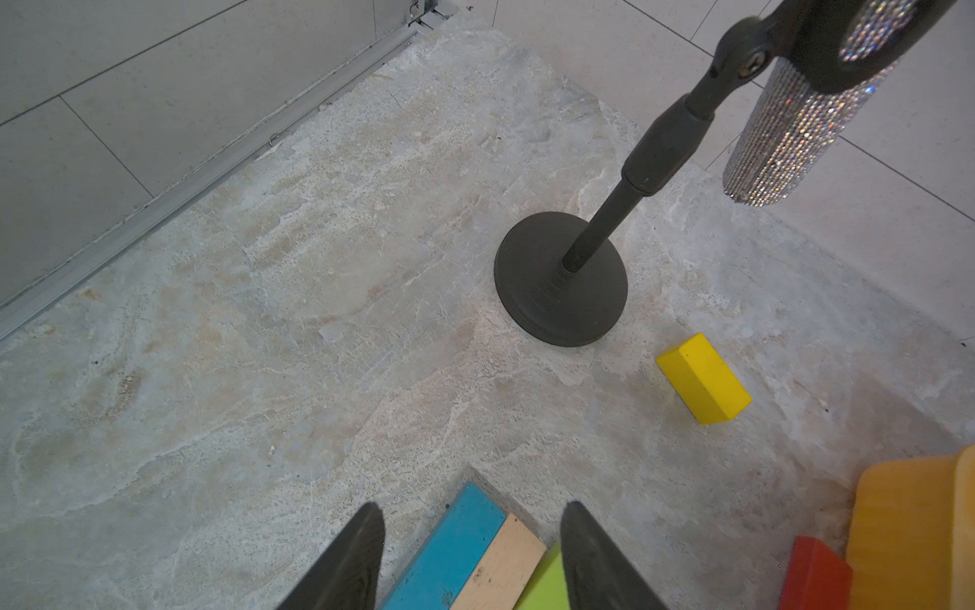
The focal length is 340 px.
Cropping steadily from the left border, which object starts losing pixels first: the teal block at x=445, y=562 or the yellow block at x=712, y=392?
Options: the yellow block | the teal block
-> the teal block
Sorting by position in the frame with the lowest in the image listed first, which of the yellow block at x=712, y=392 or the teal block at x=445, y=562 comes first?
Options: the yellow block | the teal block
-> the teal block
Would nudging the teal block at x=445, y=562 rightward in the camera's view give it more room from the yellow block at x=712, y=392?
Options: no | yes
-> no
